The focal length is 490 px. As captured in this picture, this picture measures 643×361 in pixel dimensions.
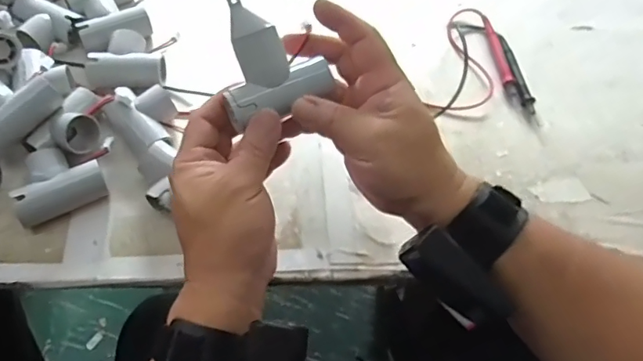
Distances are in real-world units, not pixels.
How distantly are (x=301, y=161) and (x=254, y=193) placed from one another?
15.1 cm

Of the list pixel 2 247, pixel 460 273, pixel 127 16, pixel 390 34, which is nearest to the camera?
pixel 460 273

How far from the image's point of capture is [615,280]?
1.001ft

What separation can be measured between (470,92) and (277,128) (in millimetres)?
282

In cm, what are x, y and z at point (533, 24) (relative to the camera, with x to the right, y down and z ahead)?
(24.9, -18.5, 59.5)

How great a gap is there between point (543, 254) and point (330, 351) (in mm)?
892

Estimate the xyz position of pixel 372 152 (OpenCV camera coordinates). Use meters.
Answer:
(0.033, -0.019, 0.326)

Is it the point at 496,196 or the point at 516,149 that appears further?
the point at 516,149

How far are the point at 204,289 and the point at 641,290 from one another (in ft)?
0.834

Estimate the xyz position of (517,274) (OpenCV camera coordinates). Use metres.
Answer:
(0.123, 0.059, 0.329)

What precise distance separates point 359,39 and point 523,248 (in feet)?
0.575

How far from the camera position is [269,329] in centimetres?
29.8

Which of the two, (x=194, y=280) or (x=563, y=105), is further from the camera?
(x=563, y=105)

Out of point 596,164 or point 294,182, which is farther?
point 596,164

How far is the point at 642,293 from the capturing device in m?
0.300

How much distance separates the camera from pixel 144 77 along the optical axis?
473mm

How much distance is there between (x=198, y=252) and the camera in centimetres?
31.1

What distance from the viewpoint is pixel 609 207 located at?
48.8 centimetres

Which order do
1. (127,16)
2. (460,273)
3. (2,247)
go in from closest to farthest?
(460,273)
(2,247)
(127,16)

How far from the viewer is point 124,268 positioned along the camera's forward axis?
40.0 centimetres

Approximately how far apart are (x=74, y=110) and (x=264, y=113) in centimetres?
21.5

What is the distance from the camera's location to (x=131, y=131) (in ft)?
1.435

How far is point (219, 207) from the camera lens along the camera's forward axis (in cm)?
31.0
